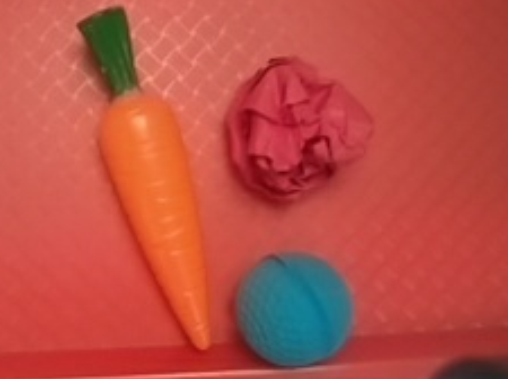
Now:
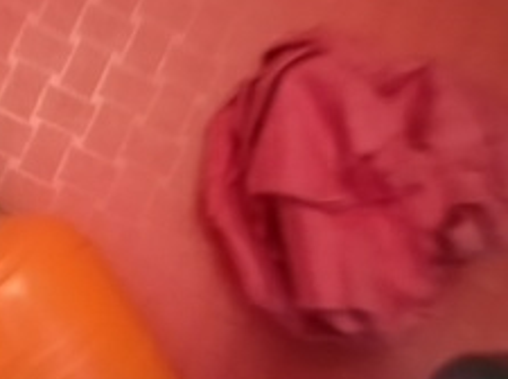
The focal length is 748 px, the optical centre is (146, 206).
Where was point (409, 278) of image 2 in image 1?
[293, 156]
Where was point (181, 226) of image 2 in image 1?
[214, 128]
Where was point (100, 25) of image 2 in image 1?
[205, 30]
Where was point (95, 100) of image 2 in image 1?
[193, 62]
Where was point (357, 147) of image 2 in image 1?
[287, 101]
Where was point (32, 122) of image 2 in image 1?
[163, 63]
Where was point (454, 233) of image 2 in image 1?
[315, 145]
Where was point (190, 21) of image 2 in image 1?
[246, 39]
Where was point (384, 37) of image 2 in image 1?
[333, 72]
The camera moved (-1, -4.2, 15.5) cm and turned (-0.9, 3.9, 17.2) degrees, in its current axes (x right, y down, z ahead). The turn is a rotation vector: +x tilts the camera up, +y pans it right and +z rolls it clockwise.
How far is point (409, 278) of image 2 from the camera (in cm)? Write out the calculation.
Match in image 1: (293, 156)
Lens distortion: small
Without the rotation = (293, 156) rotated by (0.9, -3.9, -17.2) degrees = (219, 112)
Shift in x = 219 - 409 = -190 px
Pixels from centre = 219 - 146 = 73 px
Depth = (focal length · move right - pixels from centre · move ahead) / shift = (748 · (-1) - 73 · 15.5) / (-190) = (-748 - 1131.5) / (-190) = -1879.5 / (-190) = 9.9 cm
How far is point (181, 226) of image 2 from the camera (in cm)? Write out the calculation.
Match in image 1: (214, 128)
Lens distortion: small
Without the rotation = (214, 128) rotated by (0.9, -3.9, -17.2) degrees = (136, 107)
Shift in y = 107 - 226 = -119 px
Pixels from centre = 107 - 206 = -99 px
Depth = (focal length · move down - pixels from centre · move ahead) / shift = (748 · (-4.2) - (-99) · 15.5) / (-119) = (-3141.6 - (-1534.5)) / (-119) = -1607.1 / (-119) = 13.5 cm
